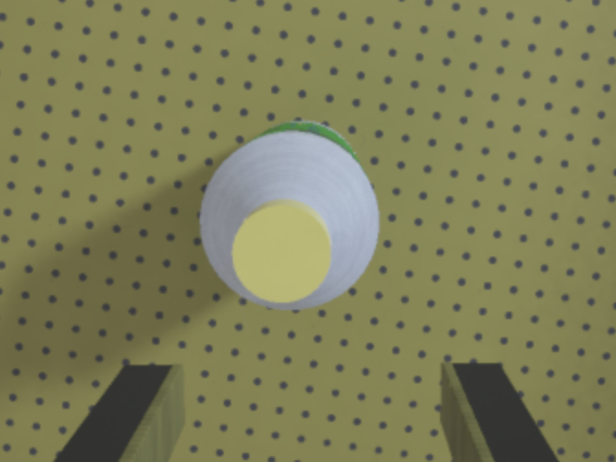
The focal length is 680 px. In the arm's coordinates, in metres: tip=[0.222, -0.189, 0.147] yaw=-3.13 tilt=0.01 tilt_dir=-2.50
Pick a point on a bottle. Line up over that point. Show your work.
Bottle: pixel (290, 230)
Going straight down, the gripper lands at: (316, 281)
Error right in the picture ≈ -0.008 m
Error up in the picture ≈ 0.016 m
Picture right, in the arm's axes = (cos(yaw), sin(yaw)) = (cos(-3.13), sin(-3.13)) = (-1.000, -0.012)
Picture up, in the arm's axes = (-sin(yaw), cos(yaw)) = (0.012, -1.000)
Move = error right × picture right + error up × picture up = -0.008 × (-1.000, -0.012) + 0.016 × (0.012, -1.000) = (0.008, -0.016) m
Target = tip + move = (0.222, -0.189) + (0.008, -0.016) = (0.230, -0.205) m
Length of the move = √(0.008² + (-0.016)²) = 0.018 m
Lined up to begin with (within 0.02 m)? 0.018 < 0.02, so yes
